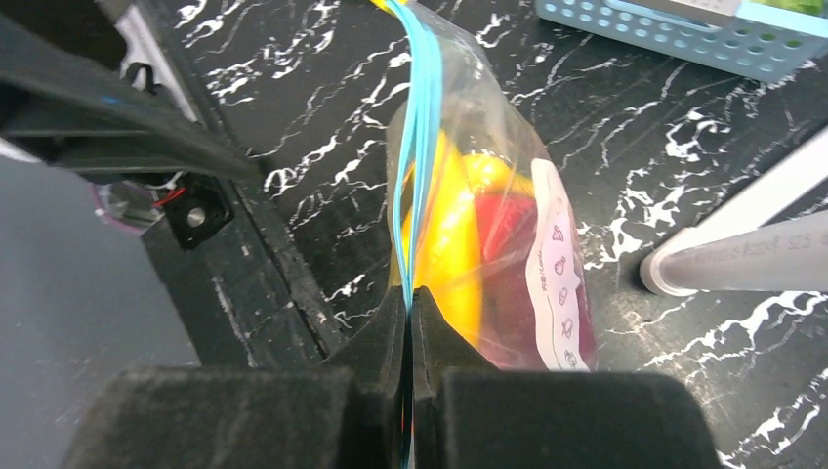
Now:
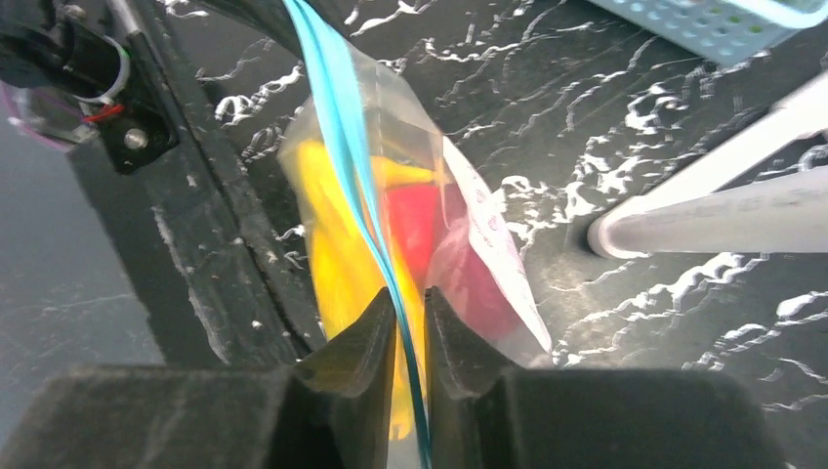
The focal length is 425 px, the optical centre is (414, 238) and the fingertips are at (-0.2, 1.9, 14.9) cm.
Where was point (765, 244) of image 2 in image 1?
[822, 282]
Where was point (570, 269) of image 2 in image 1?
[626, 310]
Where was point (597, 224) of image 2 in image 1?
[648, 260]
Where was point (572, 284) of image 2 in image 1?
[630, 326]
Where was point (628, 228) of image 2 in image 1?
[680, 265]
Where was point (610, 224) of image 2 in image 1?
[663, 259]
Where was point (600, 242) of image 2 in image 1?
[654, 280]
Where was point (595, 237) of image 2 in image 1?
[648, 275]
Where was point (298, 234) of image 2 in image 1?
[345, 295]
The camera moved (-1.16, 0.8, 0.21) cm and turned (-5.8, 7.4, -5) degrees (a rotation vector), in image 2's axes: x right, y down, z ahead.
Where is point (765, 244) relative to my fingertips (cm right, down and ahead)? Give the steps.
Same point in image 1: (822, 282)
Lens distortion: small
With the camera's turn undone = (822, 282) rotated by (5.8, -7.4, 5) degrees = (722, 266)
Parallax in x = 722 − 765 = -43 px
Pixels from centre = 722 − 414 = 308 px
Depth = (focal length × move right − pixels from centre × move ahead) / parallax = (425 × (-1.16) − 308 × 0.21) / (-43) = (-493 − 64.68) / (-43) = -557.68 / (-43) = 13.0 cm
Right of the camera ≈ 10.9 cm
Down from the camera ≈ 0.2 cm
Offset = (right, down, depth) − fingertips = (10.9, 0.2, 13.0) − (-0.2, 1.9, 14.9) = (11.1, -1.7, -1.9) cm
Between the fingers? no
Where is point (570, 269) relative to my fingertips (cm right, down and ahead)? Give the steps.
Same point in image 1: (626, 310)
Lens distortion: small, but there's too little parallax to triangulate reliably
Depth ≈ 34.3 cm
Right of the camera = (x − centre x) × depth / focal length = (570 − 414) × 34.3 / 425 = 12.6 cm
Down from the camera = (y − centre y) × depth / focal length = (269 − 238) × 34.3 / 425 = 2.5 cm
Offset = (right, down, depth) − fingertips = (12.6, 2.5, 34.3) − (-0.2, 1.9, 14.9) = (12.8, 0.6, 19.4) cm
Between the fingers? no
